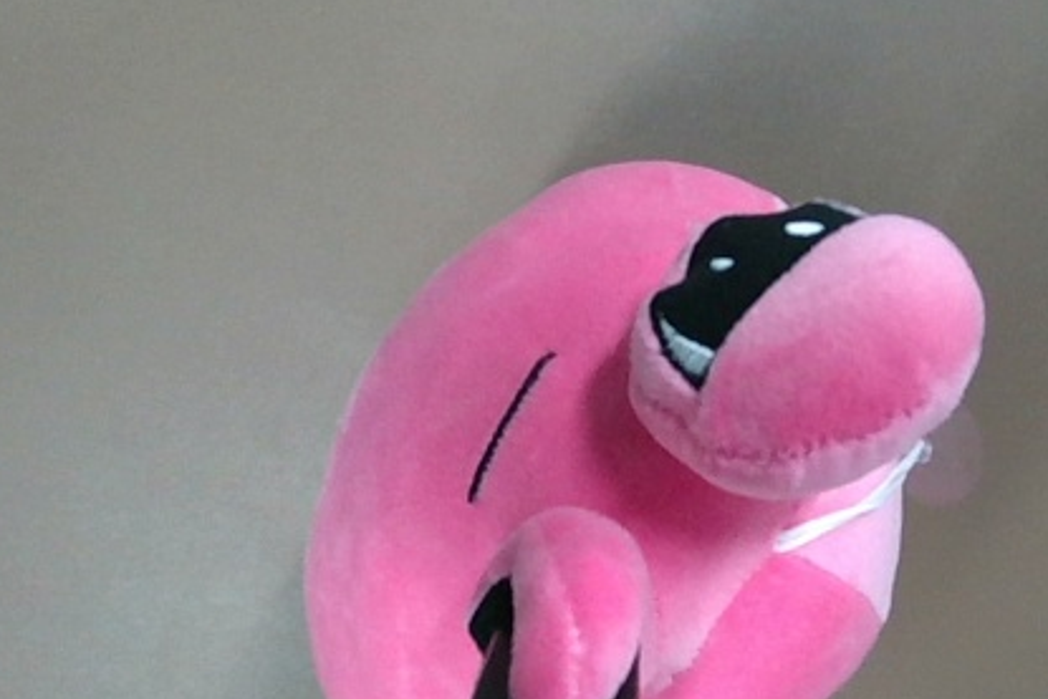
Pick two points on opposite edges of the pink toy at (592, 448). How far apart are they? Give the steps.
Real span ≈ 13.2 cm
Edges: (430, 281), (829, 692)
Apparent span = √((829 − 430)² + (692 − 281)²) = 573 px
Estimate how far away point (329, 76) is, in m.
0.420
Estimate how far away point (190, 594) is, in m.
0.425
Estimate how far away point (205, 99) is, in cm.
41.4
